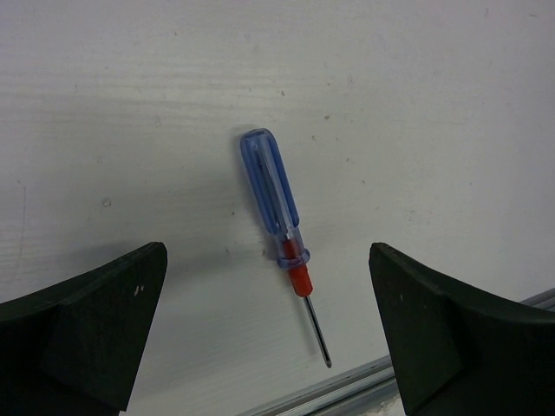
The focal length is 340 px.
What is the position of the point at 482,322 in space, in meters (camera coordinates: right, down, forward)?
(0.041, 0.022, 0.067)

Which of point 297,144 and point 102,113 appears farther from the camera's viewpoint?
point 297,144

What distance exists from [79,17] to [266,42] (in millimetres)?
89

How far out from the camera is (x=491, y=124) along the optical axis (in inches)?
11.17

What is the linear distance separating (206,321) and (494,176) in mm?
271

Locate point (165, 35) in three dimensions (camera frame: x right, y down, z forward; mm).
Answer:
(-55, -85, 161)

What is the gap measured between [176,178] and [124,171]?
25mm

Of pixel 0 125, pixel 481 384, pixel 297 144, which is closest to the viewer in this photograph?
pixel 481 384

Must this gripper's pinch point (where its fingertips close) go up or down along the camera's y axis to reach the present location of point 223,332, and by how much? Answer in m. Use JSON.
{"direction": "down", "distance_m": 0.055}

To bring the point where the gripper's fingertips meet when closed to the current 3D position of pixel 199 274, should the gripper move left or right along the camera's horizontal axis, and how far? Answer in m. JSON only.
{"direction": "left", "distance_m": 0.038}

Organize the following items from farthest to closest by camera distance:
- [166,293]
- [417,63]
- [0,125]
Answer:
[417,63], [166,293], [0,125]

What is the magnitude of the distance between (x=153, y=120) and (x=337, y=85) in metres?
0.11

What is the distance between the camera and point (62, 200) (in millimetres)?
153

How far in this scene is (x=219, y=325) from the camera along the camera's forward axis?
19.9 centimetres

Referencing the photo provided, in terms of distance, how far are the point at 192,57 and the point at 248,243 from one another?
0.340ft

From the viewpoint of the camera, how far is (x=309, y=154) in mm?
208

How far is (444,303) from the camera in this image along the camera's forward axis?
8.2cm

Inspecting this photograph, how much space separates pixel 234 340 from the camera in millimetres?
205

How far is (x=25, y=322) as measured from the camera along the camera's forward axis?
68 millimetres

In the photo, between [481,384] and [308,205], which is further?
[308,205]

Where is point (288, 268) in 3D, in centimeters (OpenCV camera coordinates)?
(0.5, 3.3, 20.1)

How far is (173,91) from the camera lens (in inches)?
6.56

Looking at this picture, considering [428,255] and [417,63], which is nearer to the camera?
[417,63]

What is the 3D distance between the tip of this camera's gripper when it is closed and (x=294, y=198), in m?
0.07

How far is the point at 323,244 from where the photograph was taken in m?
0.22

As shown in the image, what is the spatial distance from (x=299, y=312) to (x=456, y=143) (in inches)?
7.13

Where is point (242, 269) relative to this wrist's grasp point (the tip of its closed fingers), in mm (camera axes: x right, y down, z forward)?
(-16, 17, 50)
